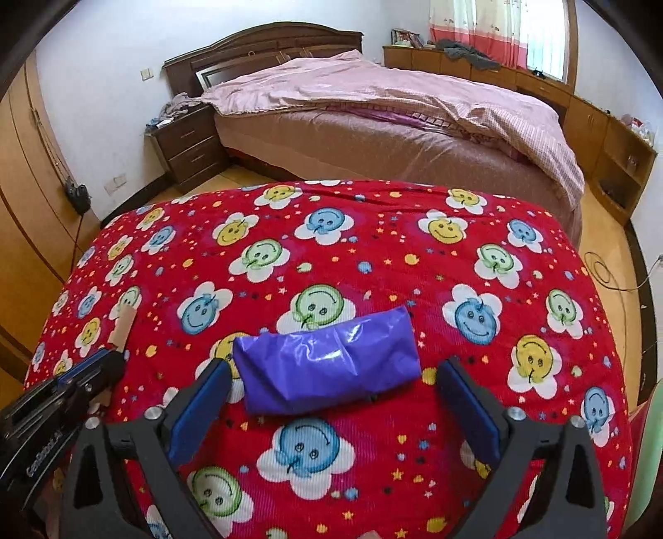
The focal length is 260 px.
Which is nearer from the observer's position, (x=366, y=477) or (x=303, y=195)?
(x=366, y=477)

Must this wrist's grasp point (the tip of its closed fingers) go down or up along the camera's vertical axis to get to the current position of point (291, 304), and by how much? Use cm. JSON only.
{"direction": "up", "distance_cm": 2.7}

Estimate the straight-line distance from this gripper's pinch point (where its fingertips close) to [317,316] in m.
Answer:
0.02

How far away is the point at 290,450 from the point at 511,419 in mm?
88

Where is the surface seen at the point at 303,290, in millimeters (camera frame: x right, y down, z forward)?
(-17, 2, 145)

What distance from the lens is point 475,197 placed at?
0.623ft

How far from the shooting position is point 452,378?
92 millimetres

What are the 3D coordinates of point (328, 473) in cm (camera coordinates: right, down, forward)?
(-0.2, 7.7, 8.5)

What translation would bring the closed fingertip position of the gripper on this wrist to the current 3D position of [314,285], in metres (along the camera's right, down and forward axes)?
(-0.012, -0.038, 0.017)

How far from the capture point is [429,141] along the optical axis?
0.58m

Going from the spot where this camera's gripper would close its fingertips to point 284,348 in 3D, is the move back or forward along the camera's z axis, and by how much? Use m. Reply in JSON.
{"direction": "back", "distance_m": 0.032}

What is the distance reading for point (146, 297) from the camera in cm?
15.5

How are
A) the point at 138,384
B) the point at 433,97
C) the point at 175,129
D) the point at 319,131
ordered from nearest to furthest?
the point at 138,384, the point at 433,97, the point at 319,131, the point at 175,129

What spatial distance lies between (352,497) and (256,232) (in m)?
0.18

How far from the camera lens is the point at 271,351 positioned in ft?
0.31

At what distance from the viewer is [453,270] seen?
14.4 cm

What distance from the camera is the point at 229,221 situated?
19.5cm

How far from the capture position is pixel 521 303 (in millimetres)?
124

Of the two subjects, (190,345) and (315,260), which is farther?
(315,260)

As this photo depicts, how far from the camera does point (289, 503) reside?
0.253 feet

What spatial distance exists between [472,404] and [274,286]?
12.0cm

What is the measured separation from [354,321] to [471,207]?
0.500 ft

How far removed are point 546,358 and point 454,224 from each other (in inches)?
4.50

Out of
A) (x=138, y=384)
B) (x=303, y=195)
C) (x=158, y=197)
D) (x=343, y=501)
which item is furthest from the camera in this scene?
(x=158, y=197)

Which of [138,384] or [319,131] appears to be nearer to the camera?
[138,384]

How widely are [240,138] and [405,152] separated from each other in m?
1.01

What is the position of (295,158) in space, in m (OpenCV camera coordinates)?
(-0.162, -0.567, 1.001)
